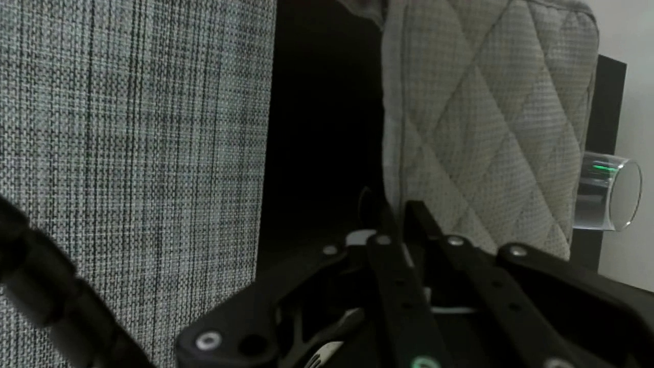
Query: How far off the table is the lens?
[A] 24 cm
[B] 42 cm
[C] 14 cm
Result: A
